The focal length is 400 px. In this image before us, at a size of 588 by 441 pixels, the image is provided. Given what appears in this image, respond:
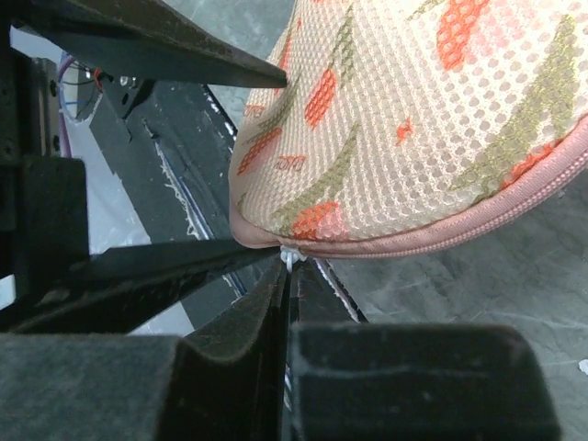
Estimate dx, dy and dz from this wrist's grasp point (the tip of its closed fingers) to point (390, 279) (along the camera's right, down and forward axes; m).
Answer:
(0.049, 0.012, 0.051)

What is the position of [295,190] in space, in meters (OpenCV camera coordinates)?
(0.001, -0.010, 0.132)

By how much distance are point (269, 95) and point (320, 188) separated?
6.1cm

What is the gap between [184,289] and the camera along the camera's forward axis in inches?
5.35

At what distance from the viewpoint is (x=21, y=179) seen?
4.73 inches

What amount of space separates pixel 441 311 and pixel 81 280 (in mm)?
150

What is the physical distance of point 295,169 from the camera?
0.136m

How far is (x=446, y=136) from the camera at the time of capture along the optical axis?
9.7 cm

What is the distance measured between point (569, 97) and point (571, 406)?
13.4cm

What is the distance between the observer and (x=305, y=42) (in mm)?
148

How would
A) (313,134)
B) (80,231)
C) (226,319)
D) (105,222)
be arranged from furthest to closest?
(105,222)
(80,231)
(313,134)
(226,319)

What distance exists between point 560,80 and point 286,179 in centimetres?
8.3

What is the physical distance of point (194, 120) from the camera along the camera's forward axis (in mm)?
291

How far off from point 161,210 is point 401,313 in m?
0.199

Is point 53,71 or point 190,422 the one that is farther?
point 53,71

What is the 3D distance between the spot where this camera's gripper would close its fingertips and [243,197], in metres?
0.033

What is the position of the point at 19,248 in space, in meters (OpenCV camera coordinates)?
(-0.083, 0.008, 0.123)

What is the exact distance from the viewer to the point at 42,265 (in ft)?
0.424

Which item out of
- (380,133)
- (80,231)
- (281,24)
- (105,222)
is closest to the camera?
(380,133)

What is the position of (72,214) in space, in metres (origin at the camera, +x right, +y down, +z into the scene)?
(-0.082, -0.002, 0.149)

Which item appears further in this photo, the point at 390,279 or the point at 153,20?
the point at 390,279

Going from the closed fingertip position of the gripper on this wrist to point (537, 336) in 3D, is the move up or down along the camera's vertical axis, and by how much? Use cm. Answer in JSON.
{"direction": "down", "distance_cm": 3.0}

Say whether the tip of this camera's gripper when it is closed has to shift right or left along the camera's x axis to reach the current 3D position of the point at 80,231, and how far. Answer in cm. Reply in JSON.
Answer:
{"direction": "left", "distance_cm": 8.2}

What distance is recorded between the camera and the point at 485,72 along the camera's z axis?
92 mm

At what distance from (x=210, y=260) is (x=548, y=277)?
0.442 ft

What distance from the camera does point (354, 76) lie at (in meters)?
0.122

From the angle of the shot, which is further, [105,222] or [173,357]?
[105,222]
